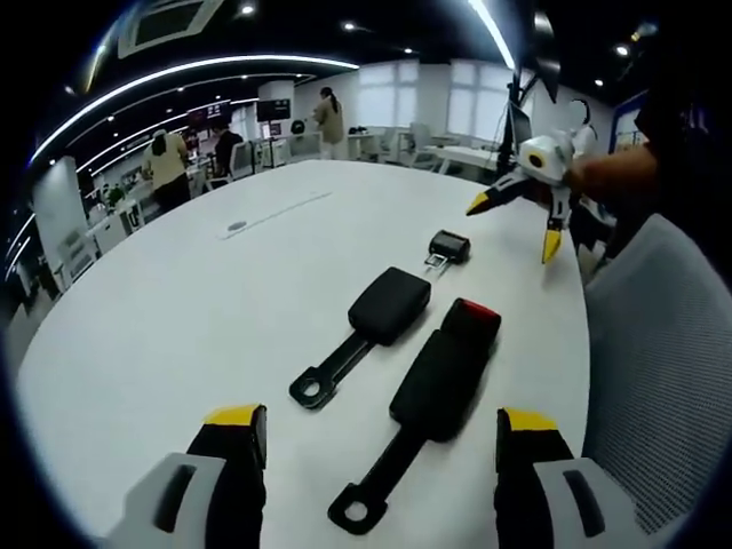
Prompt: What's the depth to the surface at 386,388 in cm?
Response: 18.1 cm

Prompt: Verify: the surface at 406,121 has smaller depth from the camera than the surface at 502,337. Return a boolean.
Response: false

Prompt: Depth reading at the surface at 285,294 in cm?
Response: 26.4 cm

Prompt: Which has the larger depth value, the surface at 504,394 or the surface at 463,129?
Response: the surface at 463,129

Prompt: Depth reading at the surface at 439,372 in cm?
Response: 15.7 cm

